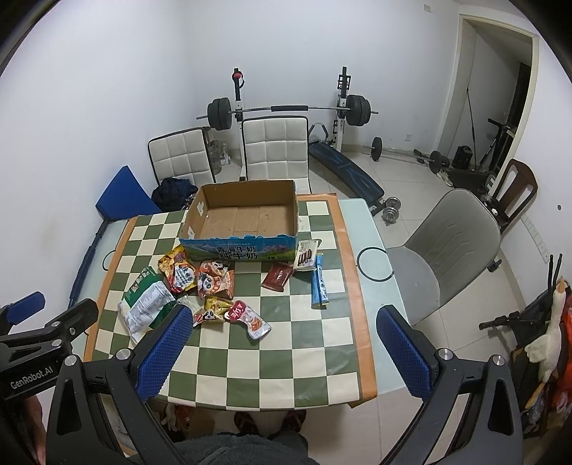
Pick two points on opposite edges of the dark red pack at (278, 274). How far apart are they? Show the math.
Real size ≈ 9.0 cm
Edges: (270, 290), (285, 262)
Size in the image = √((285 − 270)² + (290 − 262)²) = 32 px
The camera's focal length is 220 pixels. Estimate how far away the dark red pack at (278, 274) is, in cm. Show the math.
Distance = focal length × real size / size in the image = 220 × 9.0 / 32 = 61.9 cm
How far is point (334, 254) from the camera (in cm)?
65.8
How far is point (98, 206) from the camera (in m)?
0.72
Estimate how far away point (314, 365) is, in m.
0.46
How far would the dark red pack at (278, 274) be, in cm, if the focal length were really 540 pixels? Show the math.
Distance = focal length × real size / size in the image = 540 × 9.0 / 32 = 151.9 cm
